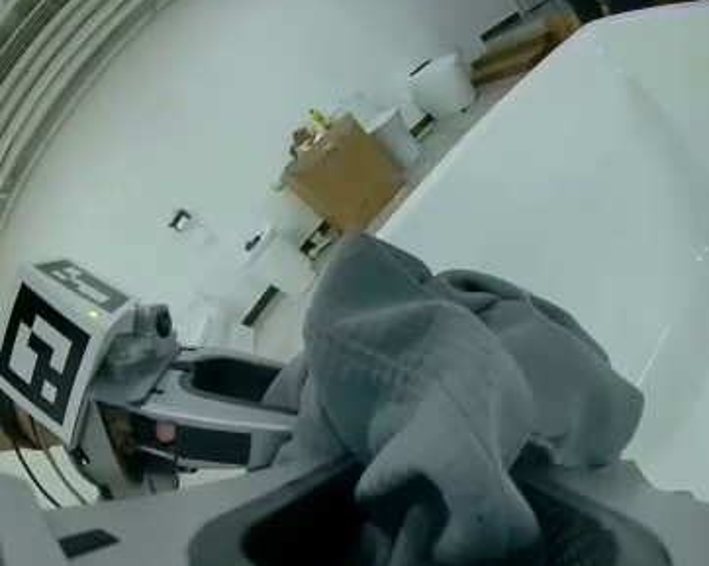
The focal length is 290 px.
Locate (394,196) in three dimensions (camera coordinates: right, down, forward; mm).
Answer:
(275, -631, 2125)

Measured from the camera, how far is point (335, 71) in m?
2.44

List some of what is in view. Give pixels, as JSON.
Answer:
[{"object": "cloth", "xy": [441, 377]}]

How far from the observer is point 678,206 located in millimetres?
303

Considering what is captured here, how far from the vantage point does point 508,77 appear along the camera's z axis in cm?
220.4

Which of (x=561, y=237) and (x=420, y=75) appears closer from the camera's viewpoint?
(x=561, y=237)

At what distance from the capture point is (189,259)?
2586 millimetres

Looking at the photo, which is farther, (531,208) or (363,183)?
(363,183)

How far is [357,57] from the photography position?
2.44 meters

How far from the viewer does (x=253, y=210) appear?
2.62 m

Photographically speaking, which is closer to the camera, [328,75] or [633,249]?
[633,249]

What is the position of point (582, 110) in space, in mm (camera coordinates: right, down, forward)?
(305, -260, 312)

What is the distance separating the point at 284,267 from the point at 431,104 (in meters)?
1.99

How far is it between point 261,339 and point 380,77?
2.59 metres

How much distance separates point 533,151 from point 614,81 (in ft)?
0.75

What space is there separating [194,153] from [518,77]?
2.77 m

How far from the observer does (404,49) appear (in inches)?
99.11

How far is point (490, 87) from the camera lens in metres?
2.32
